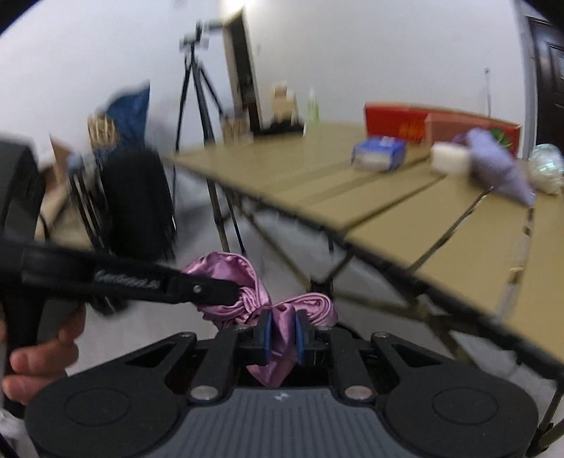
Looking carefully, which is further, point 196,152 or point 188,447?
point 196,152

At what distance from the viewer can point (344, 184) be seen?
0.263 metres

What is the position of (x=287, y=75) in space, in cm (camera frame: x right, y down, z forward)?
(4.3, -190.0, 231.1)

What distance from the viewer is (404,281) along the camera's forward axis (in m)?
0.137

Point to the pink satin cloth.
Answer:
(231,266)

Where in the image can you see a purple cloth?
(494, 166)

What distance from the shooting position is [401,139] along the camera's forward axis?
1.480ft

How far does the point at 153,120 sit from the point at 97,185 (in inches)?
20.20

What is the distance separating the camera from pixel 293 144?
0.504 meters

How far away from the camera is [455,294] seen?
0.380 ft

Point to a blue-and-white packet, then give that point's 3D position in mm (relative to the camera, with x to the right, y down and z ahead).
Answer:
(379,153), at (116, -121, 284)

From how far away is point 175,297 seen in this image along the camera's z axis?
11.7 centimetres

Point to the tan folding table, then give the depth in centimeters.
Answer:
(317, 183), 27.4 centimeters

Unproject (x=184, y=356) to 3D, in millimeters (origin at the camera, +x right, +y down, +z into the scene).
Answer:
(-32, 33, 76)

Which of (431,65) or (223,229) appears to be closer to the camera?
(223,229)

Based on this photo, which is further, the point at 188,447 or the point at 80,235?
the point at 80,235

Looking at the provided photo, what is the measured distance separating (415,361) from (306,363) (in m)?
0.040

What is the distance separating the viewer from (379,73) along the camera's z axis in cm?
149.6

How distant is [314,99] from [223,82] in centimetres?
90.8

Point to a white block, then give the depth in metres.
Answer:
[449,158], 0.262 metres

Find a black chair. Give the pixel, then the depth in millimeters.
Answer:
(137, 201), 924 millimeters

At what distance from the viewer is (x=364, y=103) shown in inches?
69.21

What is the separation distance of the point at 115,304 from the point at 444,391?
3.523 ft
